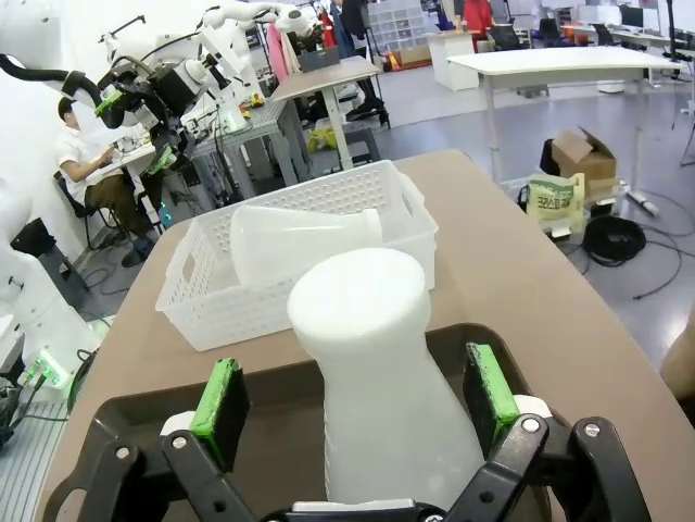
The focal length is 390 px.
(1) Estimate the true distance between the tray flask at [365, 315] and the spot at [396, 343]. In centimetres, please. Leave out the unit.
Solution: 1.3
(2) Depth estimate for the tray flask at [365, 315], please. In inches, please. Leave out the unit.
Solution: 4.7
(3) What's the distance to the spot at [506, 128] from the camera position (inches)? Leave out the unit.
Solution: 126.5
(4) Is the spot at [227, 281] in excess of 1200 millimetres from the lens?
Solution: Nope
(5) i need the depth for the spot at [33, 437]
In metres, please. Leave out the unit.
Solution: 0.527
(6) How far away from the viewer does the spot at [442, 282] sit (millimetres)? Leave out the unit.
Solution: 402
